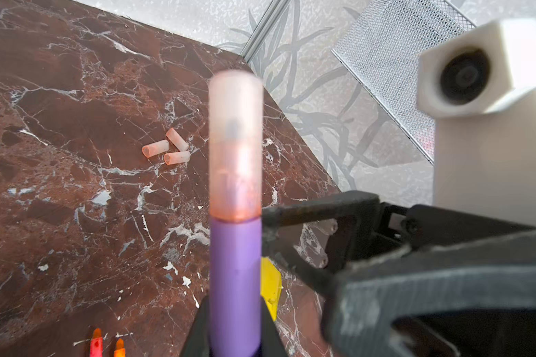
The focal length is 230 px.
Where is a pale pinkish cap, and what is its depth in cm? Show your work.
Location: (159, 147)
Edge pixels: (142, 153), (169, 143)
Apparent size = sqrt((169 - 142)^2 + (153 - 143)^2) = 29 px
True size: about 3.7 cm
Distance = focal length * true size / apparent size = 230 * 3.7 / 29 = 29.3 cm
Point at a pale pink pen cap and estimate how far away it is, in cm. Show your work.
Location: (235, 87)
Edge pixels: (209, 146), (261, 146)
Apparent size = 261 - 209 = 52 px
True size: about 1.4 cm
Distance = focal length * true size / apparent size = 230 * 1.4 / 52 = 6.2 cm
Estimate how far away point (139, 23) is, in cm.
49.7
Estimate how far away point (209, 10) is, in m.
0.618
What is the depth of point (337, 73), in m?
0.659
